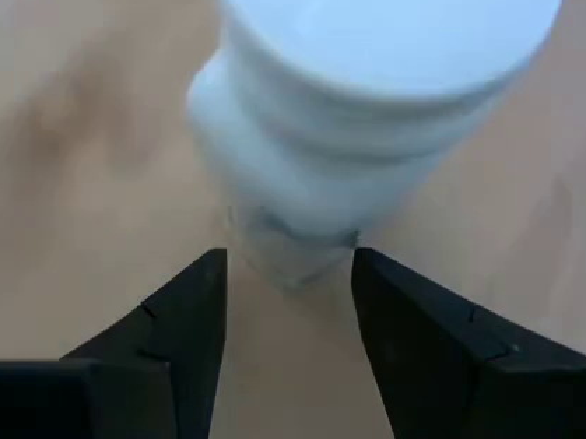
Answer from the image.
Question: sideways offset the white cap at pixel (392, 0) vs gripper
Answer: right by 0.009m

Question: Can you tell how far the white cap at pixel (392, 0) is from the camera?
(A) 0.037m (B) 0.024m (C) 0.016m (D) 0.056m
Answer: D

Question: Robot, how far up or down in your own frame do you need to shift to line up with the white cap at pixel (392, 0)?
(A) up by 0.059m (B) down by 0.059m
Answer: A

